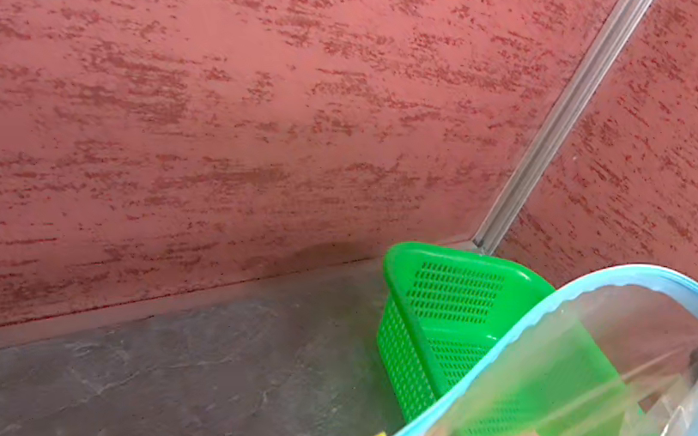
The spot at [688, 93]: more than 59 inches from the lens or not? Answer yes or no.

no

What's the distance from my viewpoint to the spot at [420, 196]?

around 30.5 inches

How far is the spot at [514, 214] from the spot at [6, 366]?

around 28.0 inches

What's the depth of the spot at [253, 93] in this frame?

around 19.8 inches

Which of the spot at [6, 366] and the spot at [513, 46] is at the front, depth-wise?

the spot at [6, 366]

How far from the camera would you say the spot at [351, 335] is?

around 25.6 inches

